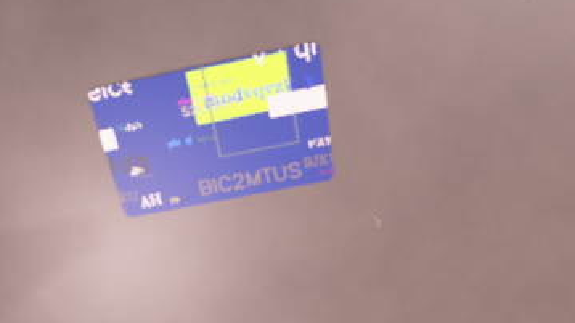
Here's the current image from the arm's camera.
camera range to the card at (217,130): 18.9 cm
camera depth of pixel (101,233): 19.7 cm
distance from camera to pixel (108,185): 19.1 cm
more distant: pixel (305,314) or pixel (28,76): pixel (305,314)
distance camera to pixel (371,254): 21.9 cm
pixel (55,290) camera range: 20.3 cm
camera range to pixel (92,245): 19.8 cm
